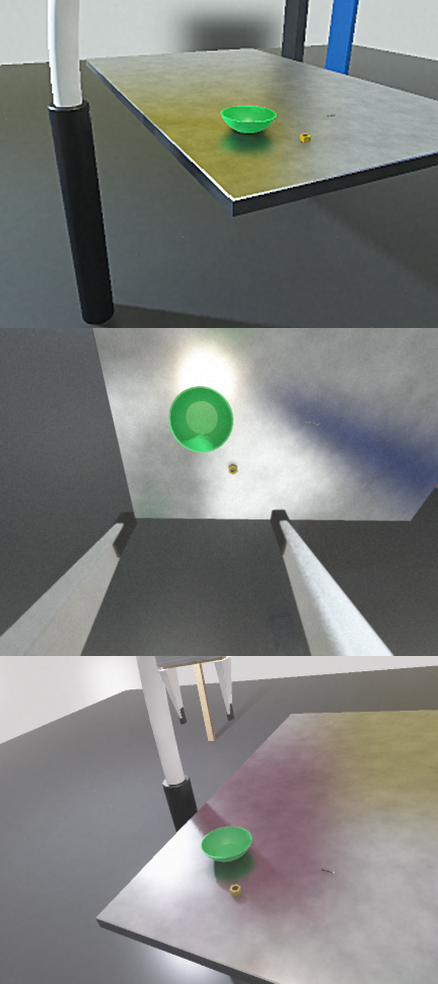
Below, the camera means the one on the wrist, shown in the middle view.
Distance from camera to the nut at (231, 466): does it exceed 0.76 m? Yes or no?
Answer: No
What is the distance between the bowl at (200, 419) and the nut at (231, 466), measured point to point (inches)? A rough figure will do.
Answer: 5
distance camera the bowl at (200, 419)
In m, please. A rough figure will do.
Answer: 0.38
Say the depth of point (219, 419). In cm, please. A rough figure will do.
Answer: 38
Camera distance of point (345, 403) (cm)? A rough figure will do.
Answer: 38
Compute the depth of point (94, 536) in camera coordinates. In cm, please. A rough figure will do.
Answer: 134
